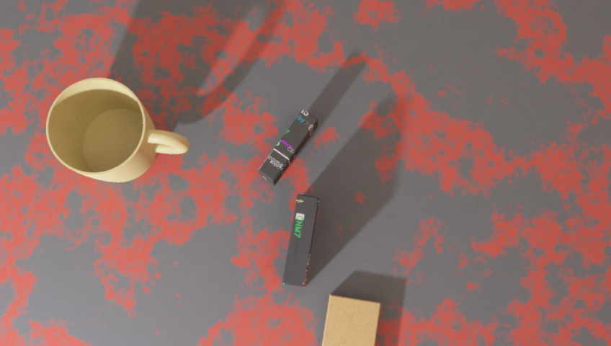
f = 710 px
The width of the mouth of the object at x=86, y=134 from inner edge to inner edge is 68 millimetres.
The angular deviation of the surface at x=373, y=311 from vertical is 90°.
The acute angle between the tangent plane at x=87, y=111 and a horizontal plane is 84°.
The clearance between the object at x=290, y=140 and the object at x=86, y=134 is 55 millimetres.
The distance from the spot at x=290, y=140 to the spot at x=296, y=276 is 105 millimetres.
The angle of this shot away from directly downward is 9°.
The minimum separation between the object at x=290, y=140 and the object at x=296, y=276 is 22 millimetres.
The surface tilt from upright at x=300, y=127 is 90°.
